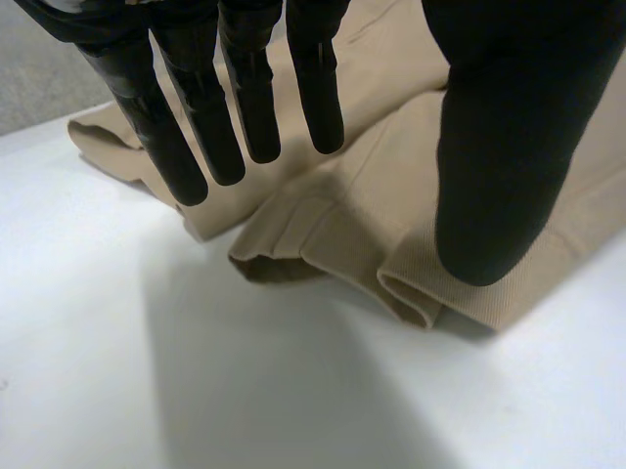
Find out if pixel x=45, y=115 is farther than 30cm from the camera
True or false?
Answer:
True.
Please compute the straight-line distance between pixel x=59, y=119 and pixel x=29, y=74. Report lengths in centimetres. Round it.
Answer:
7cm
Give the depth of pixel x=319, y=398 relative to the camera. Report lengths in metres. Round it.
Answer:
Depth: 0.12m.
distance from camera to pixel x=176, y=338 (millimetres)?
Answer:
Depth: 146mm.
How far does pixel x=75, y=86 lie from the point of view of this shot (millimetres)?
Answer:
The camera is 574mm from pixel x=75, y=86.
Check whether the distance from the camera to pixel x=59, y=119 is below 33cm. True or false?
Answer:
False.
